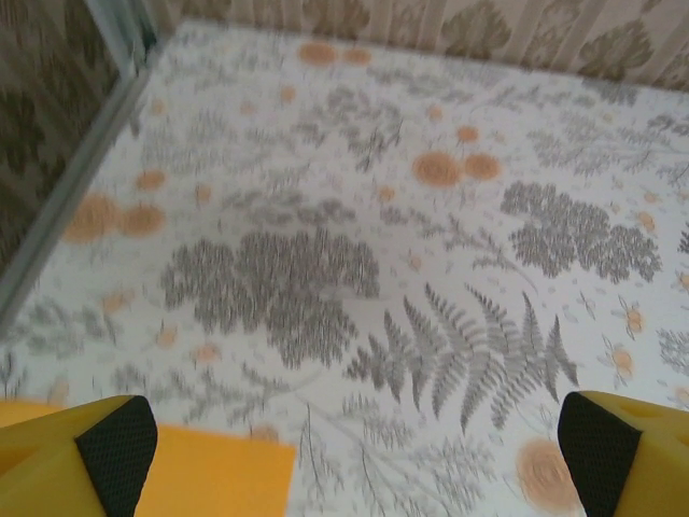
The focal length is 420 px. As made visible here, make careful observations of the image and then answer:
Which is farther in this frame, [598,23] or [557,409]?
[598,23]

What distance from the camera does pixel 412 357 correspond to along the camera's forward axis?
28.2cm

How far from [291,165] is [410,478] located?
0.251m

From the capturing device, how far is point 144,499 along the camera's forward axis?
234 millimetres

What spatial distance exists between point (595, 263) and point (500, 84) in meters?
0.206

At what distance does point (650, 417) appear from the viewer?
0.244 feet

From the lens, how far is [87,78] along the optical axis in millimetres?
407

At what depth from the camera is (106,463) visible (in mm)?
76

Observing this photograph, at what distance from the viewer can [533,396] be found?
273 millimetres

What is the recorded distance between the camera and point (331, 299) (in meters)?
0.298

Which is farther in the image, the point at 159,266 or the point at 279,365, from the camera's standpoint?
the point at 159,266

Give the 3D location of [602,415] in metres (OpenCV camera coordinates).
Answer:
(0.048, 0.029, 0.078)

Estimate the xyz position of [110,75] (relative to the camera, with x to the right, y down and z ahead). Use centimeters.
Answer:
(-25.2, -19.4, 43.9)

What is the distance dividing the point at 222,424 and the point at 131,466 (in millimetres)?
183

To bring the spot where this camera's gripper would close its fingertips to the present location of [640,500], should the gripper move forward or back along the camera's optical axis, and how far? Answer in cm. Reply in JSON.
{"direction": "back", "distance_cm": 2.5}

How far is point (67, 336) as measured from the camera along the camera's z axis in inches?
10.84

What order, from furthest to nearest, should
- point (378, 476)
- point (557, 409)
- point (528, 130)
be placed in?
1. point (528, 130)
2. point (557, 409)
3. point (378, 476)

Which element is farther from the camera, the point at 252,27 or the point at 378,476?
the point at 252,27

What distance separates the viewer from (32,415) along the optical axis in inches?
9.89

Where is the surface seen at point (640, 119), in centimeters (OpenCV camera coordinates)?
(28.5, -13.7, 40.6)

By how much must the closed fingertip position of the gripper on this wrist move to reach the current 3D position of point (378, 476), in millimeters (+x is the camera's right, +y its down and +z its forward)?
(16, 94, 152)

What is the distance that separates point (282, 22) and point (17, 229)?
0.315 m

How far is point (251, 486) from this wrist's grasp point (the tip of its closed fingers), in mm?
184

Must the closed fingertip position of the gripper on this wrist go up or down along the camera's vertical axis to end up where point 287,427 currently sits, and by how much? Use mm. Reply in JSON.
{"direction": "down", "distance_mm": 68}

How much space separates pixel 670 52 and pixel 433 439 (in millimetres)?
433

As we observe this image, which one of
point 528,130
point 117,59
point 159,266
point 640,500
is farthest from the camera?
point 117,59

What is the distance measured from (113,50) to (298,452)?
1.432ft
